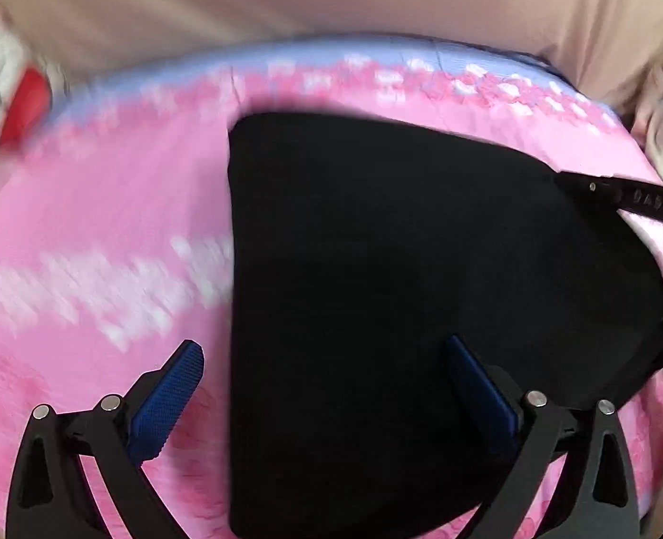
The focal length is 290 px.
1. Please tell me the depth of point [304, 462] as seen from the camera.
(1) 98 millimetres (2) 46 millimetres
1
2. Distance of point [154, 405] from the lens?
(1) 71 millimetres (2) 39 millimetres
1
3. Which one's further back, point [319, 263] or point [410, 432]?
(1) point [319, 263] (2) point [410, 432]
1
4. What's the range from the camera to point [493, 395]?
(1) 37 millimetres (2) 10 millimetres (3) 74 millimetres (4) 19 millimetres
3
